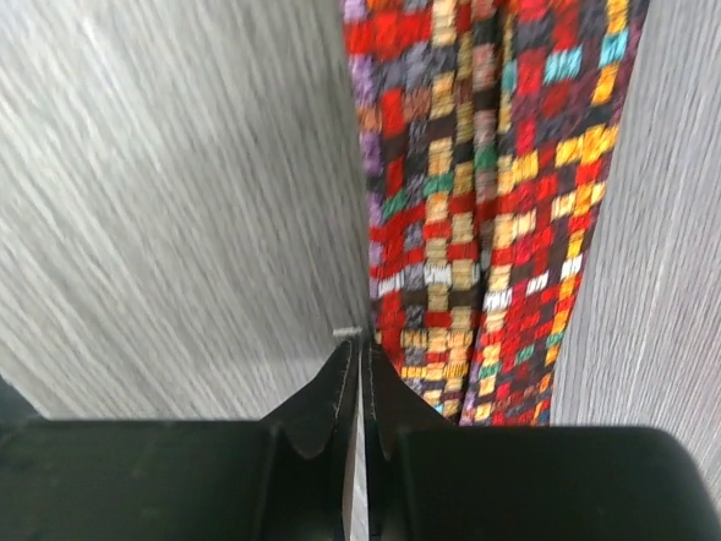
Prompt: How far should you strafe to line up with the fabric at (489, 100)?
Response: For the fabric at (489, 100): 2.8 cm right.

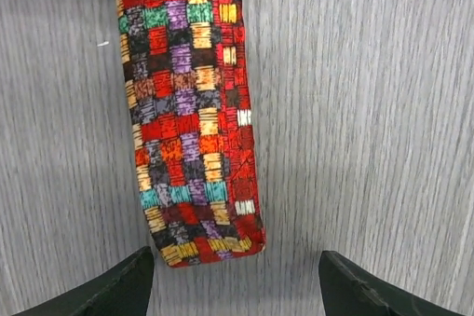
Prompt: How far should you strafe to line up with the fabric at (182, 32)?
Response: For the fabric at (182, 32): 1.7 cm left.

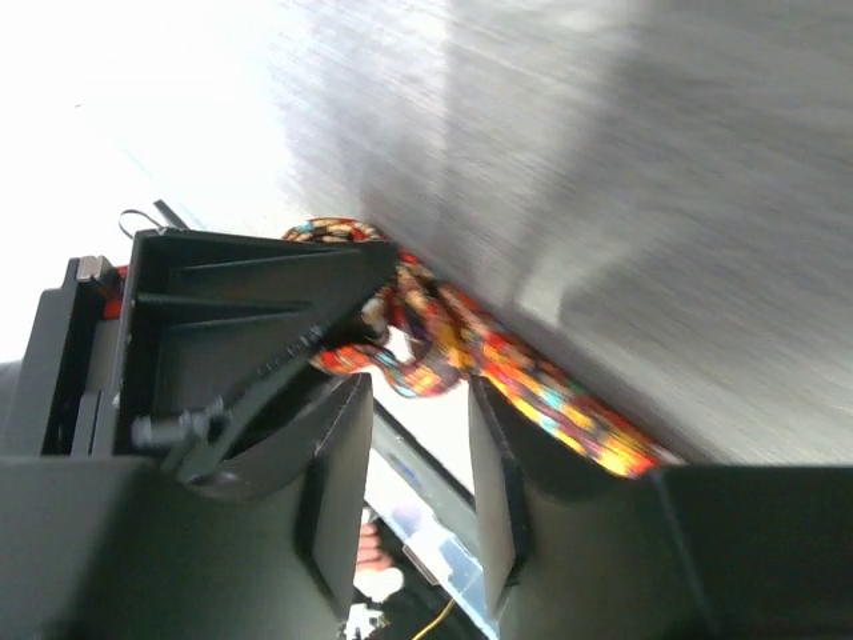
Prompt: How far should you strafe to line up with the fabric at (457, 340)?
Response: For the fabric at (457, 340): 1.2 cm right.

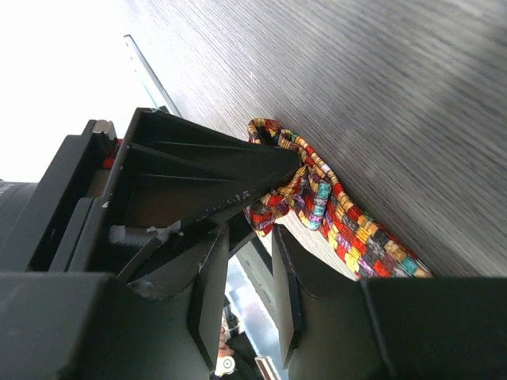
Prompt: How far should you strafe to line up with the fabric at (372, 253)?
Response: For the fabric at (372, 253): 5.2 cm right.

